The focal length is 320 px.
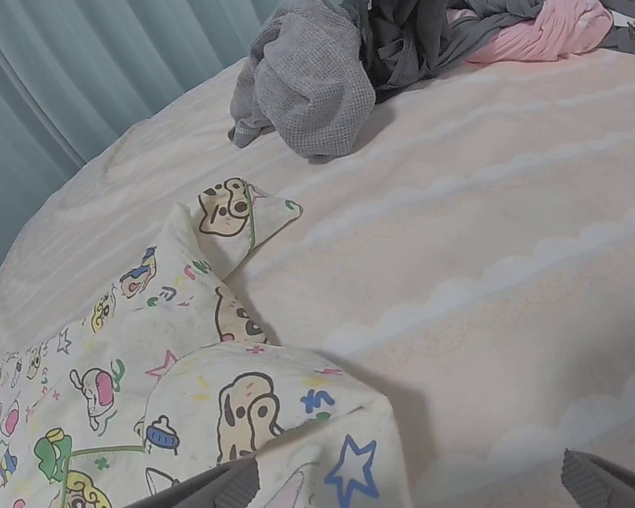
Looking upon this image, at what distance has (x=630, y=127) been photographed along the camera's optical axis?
0.548 ft

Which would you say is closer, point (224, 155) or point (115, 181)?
point (224, 155)

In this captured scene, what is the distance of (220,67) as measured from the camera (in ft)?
4.189

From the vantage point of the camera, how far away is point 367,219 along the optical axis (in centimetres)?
20.4

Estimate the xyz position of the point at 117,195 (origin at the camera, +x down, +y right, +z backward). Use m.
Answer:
(-0.105, -0.343, -0.533)

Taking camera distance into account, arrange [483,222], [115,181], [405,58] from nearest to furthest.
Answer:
1. [483,222]
2. [405,58]
3. [115,181]

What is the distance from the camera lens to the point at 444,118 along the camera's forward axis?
25.4cm

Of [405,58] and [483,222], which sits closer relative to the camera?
[483,222]

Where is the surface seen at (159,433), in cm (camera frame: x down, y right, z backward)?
(8.4, -8.3, -14.3)

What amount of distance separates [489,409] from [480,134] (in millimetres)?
201

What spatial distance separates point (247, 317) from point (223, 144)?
0.344m

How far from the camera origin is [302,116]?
0.254m

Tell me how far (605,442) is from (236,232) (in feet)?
0.768

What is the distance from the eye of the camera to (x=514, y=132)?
0.207 meters

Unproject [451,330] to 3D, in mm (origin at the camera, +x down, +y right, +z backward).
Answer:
(34, 59, -131)

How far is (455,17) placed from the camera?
31.0 centimetres

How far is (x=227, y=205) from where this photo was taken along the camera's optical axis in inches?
8.96

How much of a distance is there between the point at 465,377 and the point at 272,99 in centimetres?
26.6

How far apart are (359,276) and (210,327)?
0.281 ft

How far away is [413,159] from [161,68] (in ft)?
4.641

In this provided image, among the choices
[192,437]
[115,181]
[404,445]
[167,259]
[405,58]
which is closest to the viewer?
[404,445]

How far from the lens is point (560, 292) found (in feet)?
0.384
